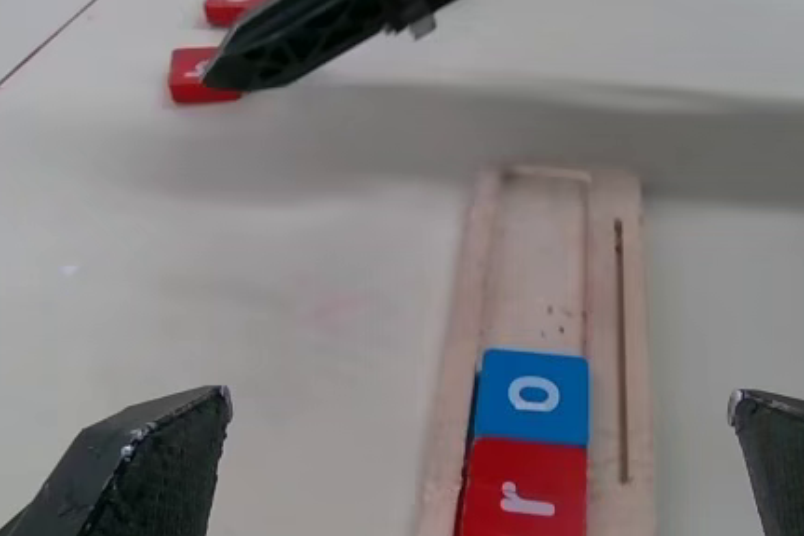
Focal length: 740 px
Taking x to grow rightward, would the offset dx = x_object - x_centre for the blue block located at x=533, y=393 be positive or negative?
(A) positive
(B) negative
(A) positive
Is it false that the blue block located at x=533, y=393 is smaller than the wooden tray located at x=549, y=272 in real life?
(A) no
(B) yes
(A) no
